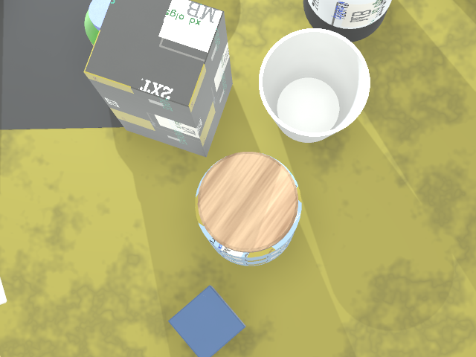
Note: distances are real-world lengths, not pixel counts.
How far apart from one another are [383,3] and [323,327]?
0.28 metres

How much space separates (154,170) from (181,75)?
207mm

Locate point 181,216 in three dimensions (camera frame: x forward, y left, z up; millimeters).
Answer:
(801, 49, -34)

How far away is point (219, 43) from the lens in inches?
25.66

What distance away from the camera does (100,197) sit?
80.5cm

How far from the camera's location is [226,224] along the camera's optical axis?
2.136 ft

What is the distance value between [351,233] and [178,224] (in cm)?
15.1

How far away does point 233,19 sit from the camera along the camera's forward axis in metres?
0.83

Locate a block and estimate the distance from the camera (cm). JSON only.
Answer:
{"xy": [207, 323], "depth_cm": 74.3}

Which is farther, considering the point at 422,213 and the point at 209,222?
the point at 422,213

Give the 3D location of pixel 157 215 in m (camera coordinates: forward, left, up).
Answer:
(0.802, 0.071, -0.032)

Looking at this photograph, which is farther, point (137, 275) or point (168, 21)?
point (137, 275)

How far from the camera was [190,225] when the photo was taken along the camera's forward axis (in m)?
0.80

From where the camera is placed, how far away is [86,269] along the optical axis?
79.6 centimetres

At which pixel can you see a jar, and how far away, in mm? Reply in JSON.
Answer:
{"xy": [248, 207], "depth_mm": 652}

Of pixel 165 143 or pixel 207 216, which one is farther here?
pixel 165 143

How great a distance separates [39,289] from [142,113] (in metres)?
0.20

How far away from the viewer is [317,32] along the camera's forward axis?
2.373 ft

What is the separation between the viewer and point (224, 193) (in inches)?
25.76
